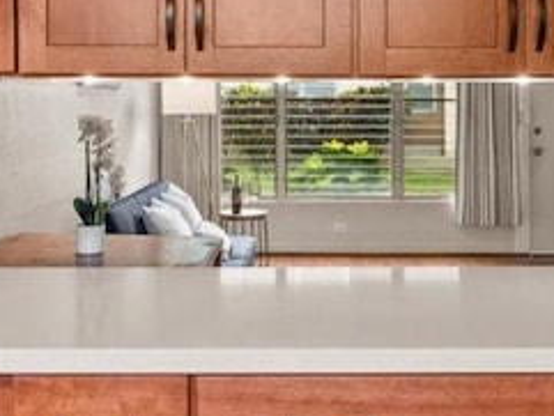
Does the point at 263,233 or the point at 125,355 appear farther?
the point at 263,233

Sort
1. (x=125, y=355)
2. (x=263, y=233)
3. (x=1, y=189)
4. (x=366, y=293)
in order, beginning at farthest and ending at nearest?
(x=263, y=233), (x=1, y=189), (x=366, y=293), (x=125, y=355)

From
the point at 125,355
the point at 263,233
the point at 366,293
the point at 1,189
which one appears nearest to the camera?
the point at 125,355

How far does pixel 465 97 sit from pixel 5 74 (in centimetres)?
683

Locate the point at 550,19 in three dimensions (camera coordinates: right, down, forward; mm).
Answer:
(542, -373, 2012)

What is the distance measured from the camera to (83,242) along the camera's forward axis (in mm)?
3671

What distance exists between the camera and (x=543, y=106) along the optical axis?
8392 millimetres

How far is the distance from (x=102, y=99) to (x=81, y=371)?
17.6 feet

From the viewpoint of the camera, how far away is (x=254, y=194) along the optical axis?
9020 millimetres

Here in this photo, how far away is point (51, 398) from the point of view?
1.72 meters

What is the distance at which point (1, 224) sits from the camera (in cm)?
453

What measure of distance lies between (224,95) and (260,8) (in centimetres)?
693

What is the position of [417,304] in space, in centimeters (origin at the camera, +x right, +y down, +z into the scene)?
(28, 19, 207)

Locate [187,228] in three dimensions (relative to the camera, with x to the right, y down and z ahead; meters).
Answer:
(-0.50, 0.11, 5.78)

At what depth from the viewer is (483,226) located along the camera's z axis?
28.6 ft

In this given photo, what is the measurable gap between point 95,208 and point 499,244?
555 cm

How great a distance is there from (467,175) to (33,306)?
689 centimetres

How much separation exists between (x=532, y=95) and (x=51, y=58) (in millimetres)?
6915

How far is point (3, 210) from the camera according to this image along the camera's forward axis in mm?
4552

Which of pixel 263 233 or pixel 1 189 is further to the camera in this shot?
pixel 263 233

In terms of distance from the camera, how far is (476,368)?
5.53 ft

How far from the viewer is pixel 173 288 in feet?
7.60

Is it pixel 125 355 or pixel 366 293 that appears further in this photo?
pixel 366 293
